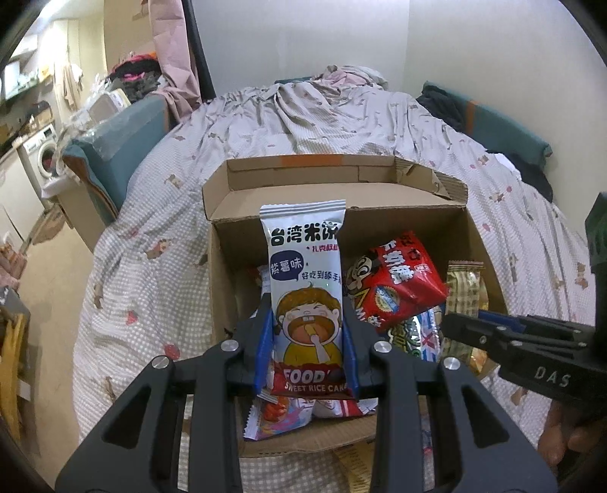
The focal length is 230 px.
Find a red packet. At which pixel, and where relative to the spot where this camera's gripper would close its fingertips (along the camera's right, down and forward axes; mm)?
[402, 281], offset (87, -1, 62)

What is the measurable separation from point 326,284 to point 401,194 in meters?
0.211

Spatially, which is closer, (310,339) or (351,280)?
(310,339)

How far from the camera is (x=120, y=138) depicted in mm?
328

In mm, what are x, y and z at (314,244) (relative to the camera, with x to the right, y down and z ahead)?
(4, 0, 104)

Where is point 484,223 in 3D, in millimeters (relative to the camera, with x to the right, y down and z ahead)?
(369, -41, 376)

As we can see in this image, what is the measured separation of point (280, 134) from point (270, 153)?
17.9 cm

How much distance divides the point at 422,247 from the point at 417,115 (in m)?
0.956

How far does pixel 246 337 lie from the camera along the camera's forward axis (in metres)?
0.084

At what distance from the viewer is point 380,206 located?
208 millimetres

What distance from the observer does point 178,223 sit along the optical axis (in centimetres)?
36.5

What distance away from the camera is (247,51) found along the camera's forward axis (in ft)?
3.410

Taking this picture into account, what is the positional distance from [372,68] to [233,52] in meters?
0.952

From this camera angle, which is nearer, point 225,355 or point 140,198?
point 225,355

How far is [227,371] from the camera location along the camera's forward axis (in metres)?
0.067

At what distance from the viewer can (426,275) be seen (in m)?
0.187

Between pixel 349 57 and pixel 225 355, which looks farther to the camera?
pixel 349 57

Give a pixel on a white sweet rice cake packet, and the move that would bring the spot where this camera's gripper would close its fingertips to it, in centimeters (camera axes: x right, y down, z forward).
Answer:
[305,288], offset (0.1, -1.5, -3.1)

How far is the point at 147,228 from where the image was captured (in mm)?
344
